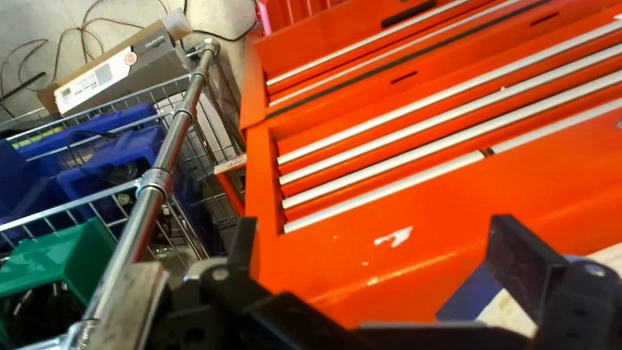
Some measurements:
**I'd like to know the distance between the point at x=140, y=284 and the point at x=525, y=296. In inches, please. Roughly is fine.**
I get 5 inches.

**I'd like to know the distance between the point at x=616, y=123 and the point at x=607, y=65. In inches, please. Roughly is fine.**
I get 6 inches.

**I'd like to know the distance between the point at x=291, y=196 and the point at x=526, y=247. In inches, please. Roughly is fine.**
I get 13 inches.

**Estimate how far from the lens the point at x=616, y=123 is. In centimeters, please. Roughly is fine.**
Estimated at 32 centimeters.

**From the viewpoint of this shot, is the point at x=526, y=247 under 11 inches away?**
Yes

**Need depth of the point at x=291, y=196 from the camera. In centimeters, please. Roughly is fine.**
Looks like 44 centimeters.

